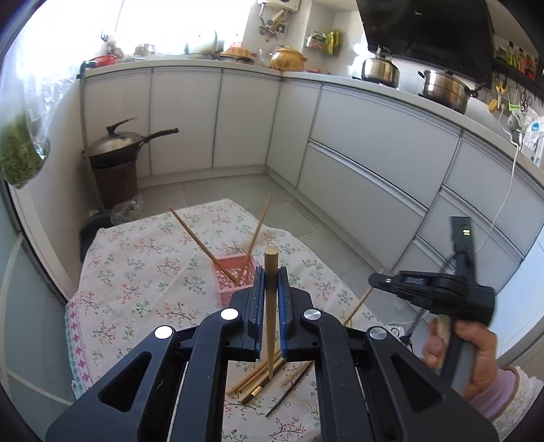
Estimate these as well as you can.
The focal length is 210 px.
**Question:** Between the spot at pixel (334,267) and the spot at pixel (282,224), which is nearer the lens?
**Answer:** The spot at pixel (334,267).

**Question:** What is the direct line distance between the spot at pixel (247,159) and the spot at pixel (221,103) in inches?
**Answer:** About 18.1 inches apart.

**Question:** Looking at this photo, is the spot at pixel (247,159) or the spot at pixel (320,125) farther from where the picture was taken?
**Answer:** The spot at pixel (247,159), I'd say.

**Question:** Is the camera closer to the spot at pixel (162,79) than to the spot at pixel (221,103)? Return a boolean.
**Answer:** true

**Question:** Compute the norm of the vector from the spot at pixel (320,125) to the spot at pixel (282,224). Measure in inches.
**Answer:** Close to 22.5 inches.

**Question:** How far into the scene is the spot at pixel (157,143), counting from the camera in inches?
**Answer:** It's about 41.4 inches away.

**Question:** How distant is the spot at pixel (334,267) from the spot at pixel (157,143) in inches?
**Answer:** Roughly 46.1 inches in a straight line.

